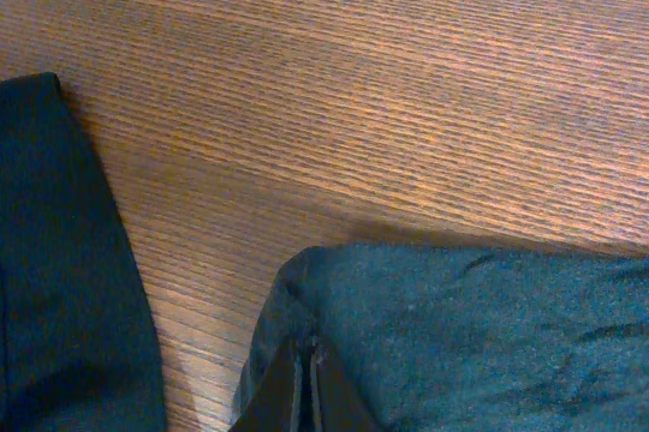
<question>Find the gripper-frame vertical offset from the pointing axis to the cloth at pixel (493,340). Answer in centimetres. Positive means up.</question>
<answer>-2.1</answer>
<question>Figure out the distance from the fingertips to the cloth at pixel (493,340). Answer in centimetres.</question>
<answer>7.0</answer>
